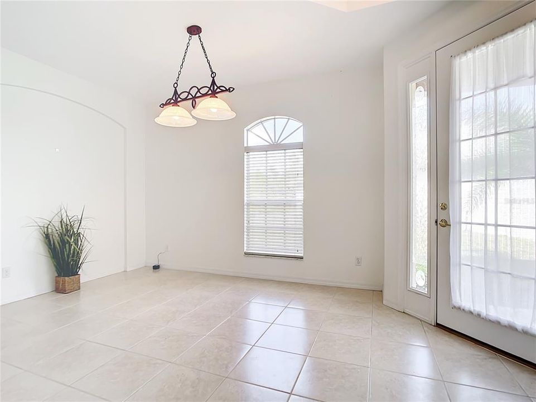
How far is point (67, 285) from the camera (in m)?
3.652
